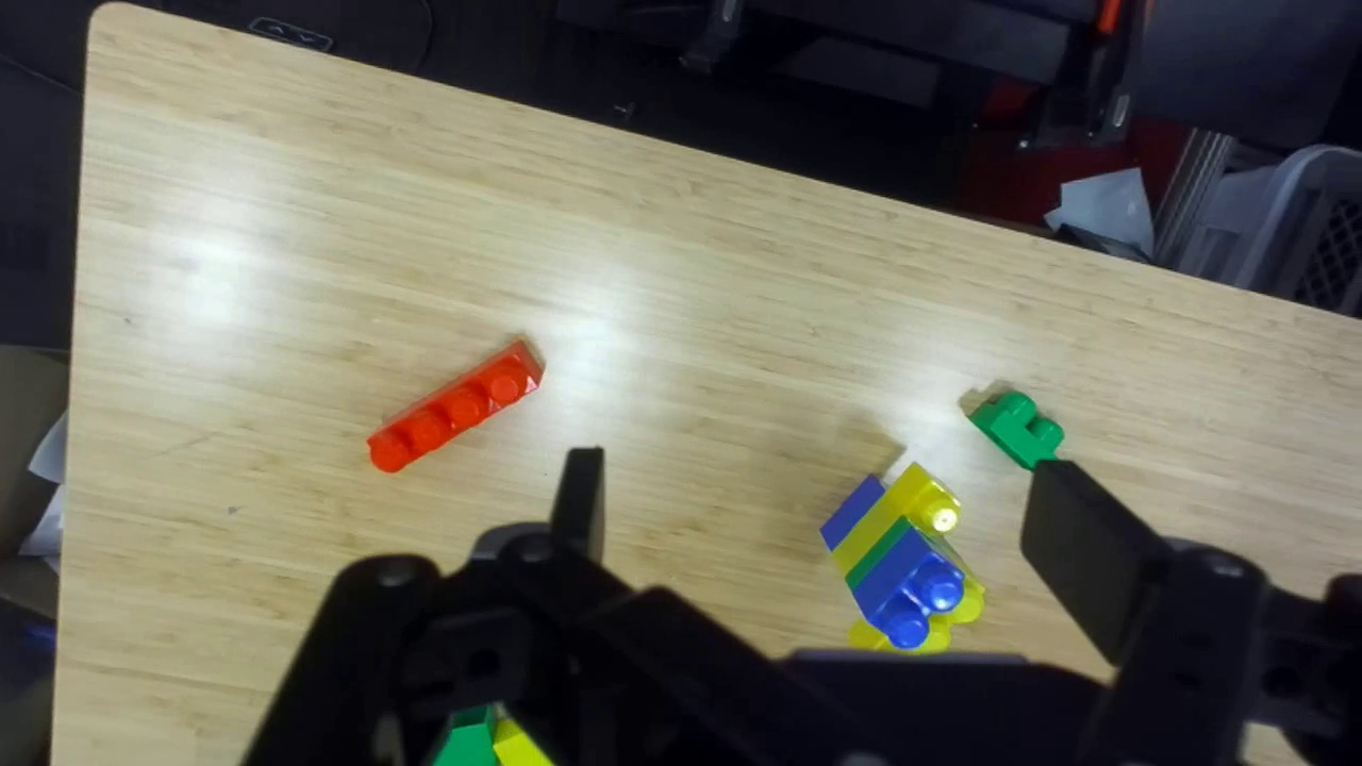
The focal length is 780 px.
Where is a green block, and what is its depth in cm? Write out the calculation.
Pixel: (1008, 428)
Edge pixels: (1000, 449), (1038, 409)
Span in the image = sqrt((1038 - 1000)**2 + (449 - 409)**2) = 55 px
True span ~ 4.4 cm
Distance = focal length * true span / span in the image = 780 * 4.4 / 55 = 62.4 cm
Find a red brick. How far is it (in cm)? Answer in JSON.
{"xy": [454, 408], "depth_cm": 54.7}
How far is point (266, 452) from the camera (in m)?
0.608
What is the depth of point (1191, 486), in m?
0.653
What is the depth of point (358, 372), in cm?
59.5
